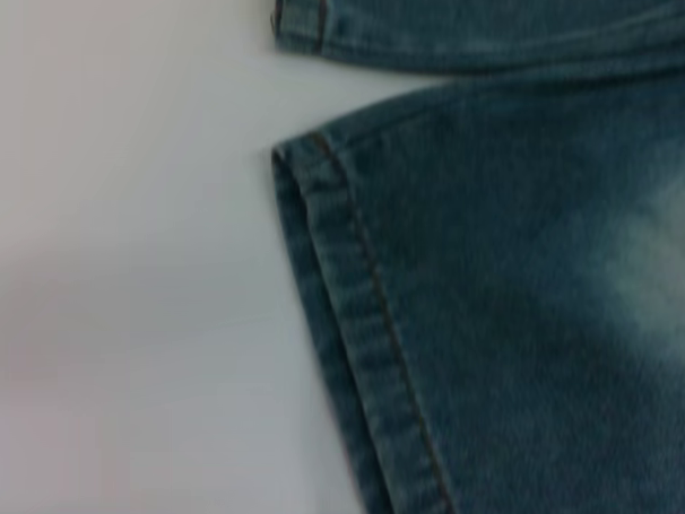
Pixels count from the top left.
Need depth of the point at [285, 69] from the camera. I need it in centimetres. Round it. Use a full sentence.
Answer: The point at [285, 69] is at a depth of 26 centimetres.
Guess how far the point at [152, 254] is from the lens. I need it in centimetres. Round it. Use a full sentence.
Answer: The camera is separated from the point at [152, 254] by 25 centimetres.
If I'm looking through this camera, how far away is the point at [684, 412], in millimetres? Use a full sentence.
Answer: The distance between the lens and the point at [684, 412] is 230 millimetres.
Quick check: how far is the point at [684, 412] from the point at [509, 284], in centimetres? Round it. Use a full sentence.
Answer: A straight line from the point at [684, 412] to the point at [509, 284] would be 7 centimetres long.
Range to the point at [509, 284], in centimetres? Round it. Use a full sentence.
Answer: Relative to the camera, the point at [509, 284] sits at a depth of 24 centimetres.
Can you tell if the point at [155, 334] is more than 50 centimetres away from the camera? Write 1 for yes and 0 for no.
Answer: 0
